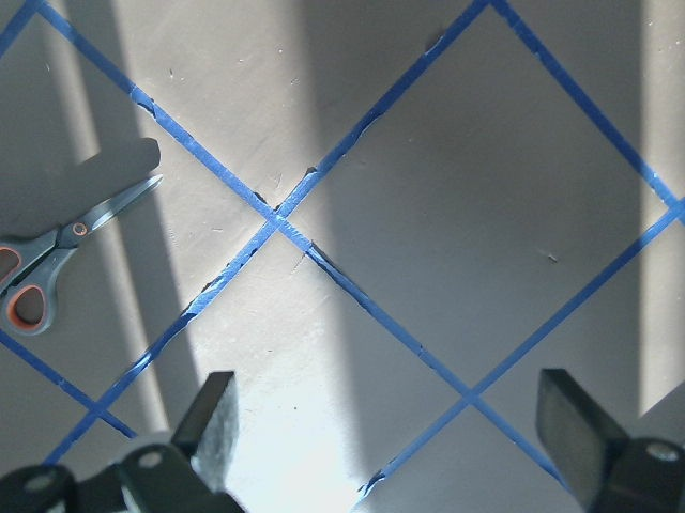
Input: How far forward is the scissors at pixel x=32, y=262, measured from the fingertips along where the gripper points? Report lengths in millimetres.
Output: 230 millimetres
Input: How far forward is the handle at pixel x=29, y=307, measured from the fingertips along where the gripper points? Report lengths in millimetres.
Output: 239 millimetres
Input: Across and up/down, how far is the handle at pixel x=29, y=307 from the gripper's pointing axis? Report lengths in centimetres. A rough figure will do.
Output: 28 centimetres left; 6 centimetres down
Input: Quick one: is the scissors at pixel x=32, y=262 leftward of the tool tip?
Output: yes
